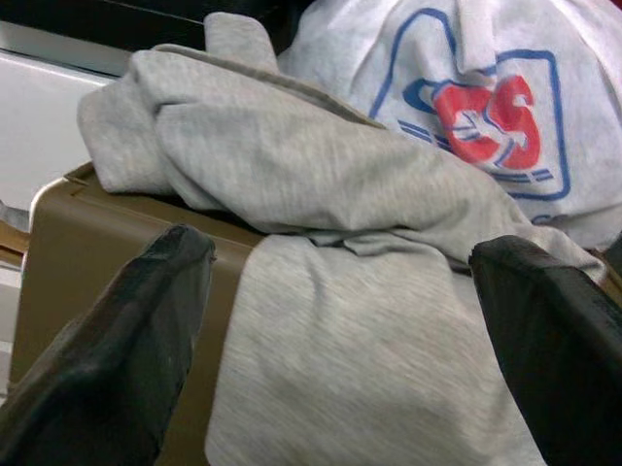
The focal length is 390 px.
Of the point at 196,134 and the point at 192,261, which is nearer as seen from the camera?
the point at 192,261

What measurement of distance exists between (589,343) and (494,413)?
111mm

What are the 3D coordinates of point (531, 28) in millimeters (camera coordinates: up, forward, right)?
(123, 247, 136)

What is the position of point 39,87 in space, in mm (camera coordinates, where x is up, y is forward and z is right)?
(114, 327, -221)

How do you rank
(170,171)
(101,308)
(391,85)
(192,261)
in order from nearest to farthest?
1. (101,308)
2. (192,261)
3. (170,171)
4. (391,85)

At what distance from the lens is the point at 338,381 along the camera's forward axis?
0.172 metres

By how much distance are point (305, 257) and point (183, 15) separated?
0.197m

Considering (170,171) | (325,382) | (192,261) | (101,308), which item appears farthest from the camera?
(170,171)

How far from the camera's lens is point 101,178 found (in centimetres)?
21.1

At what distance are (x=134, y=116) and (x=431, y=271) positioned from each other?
17.1 cm

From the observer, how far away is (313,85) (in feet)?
0.776

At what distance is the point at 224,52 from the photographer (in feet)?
0.797

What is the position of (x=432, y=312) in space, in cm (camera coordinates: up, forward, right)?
(-3.6, 17.2, 5.3)

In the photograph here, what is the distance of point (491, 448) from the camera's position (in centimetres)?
14.9

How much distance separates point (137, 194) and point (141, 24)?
0.464 feet

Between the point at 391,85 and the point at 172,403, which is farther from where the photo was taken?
the point at 391,85

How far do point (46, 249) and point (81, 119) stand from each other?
0.074m

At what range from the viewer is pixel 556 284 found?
0.232 ft

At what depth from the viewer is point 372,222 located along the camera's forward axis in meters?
0.192

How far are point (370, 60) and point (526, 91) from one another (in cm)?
10.0

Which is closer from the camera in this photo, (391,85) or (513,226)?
(513,226)

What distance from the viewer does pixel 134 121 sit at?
8.37 inches

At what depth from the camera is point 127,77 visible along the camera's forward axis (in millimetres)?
217
